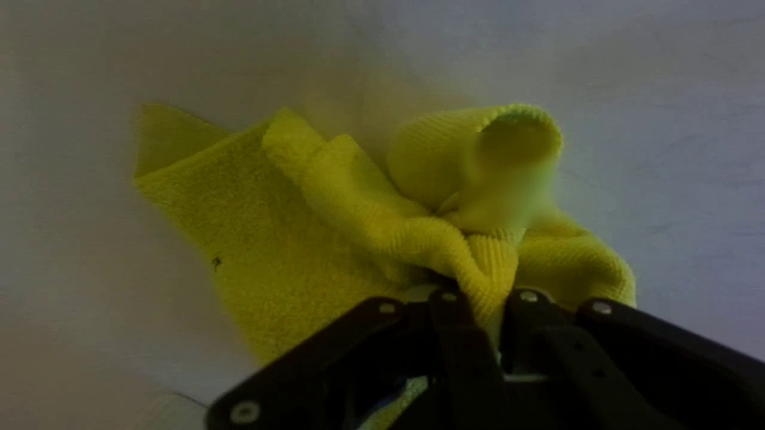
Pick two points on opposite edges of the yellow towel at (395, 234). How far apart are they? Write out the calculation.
True span ≈ 18.1 cm
Opposite edges: (187, 235), (590, 234)
Span in pixels = √((590 − 187)² + (235 − 234)²) = 403 px
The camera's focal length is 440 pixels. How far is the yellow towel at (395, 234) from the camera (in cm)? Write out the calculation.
Depth = focal length × true span / span in pixels = 440 × 18.1 / 403 = 19.8 cm
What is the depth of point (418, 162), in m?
0.167
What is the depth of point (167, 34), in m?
0.202
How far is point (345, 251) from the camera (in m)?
0.190
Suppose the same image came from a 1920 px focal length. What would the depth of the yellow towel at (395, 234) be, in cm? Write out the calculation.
Depth = focal length × true span / span in pixels = 1920 × 18.1 / 403 = 86.2 cm
